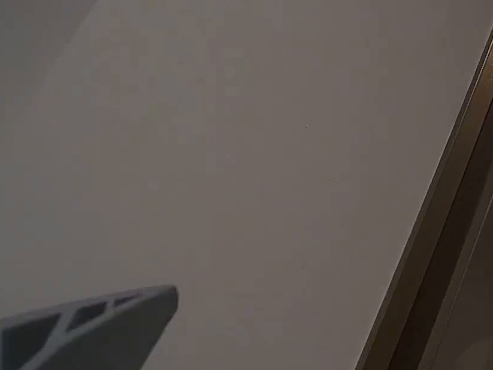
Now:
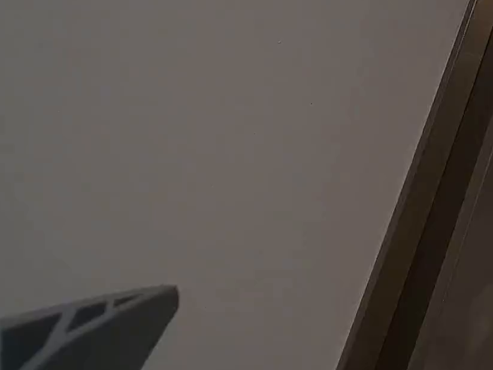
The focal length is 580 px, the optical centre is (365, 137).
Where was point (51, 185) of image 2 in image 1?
[111, 232]
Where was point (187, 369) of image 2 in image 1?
out of view
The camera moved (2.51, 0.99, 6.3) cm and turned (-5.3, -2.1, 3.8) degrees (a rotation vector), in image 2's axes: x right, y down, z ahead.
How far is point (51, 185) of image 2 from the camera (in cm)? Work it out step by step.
In image 1: (111, 232)
Lens distortion: too large to triangulate
Estimated depth ≈ 29.3 cm
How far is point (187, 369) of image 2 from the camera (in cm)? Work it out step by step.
In image 1: out of view, so can't triangulate
Estimated depth ≈ 31.8 cm
